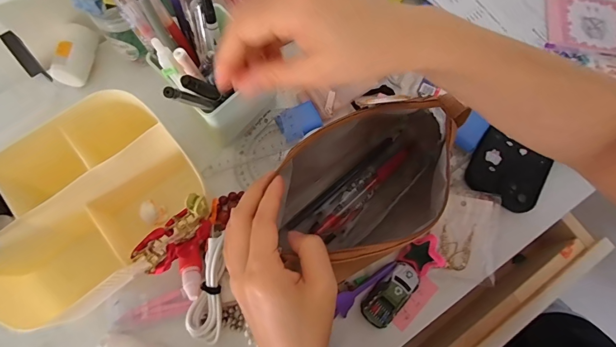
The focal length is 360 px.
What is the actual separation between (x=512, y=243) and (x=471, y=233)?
4.6cm

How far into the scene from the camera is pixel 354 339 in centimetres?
33.9

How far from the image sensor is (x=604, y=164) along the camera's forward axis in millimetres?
253

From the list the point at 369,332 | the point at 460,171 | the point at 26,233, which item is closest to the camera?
the point at 26,233

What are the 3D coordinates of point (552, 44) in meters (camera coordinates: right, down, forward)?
(0.279, -0.147, 0.407)

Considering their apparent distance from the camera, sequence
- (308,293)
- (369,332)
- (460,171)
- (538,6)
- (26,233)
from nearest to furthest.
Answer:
(308,293)
(26,233)
(369,332)
(460,171)
(538,6)

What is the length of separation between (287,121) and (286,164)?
0.103m

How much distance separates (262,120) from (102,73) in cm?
20.0

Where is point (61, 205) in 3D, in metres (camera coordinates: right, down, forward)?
(-0.199, 0.026, 0.287)

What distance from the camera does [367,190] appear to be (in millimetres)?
347

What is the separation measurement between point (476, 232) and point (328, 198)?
153 millimetres

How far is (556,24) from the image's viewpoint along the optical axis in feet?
1.377

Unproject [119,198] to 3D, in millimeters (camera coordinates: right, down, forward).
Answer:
(-179, 23, 339)

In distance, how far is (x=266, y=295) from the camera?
215 mm

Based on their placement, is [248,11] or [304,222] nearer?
[248,11]

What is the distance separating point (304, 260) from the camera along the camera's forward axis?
23.5 centimetres

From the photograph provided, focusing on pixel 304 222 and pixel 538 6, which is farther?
pixel 538 6

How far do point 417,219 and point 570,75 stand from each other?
0.154 metres

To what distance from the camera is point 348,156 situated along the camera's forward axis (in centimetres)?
35.6

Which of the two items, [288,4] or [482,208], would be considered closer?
[288,4]

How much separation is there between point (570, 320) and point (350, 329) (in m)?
0.310

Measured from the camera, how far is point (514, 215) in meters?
0.370

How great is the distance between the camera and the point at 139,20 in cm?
28.1
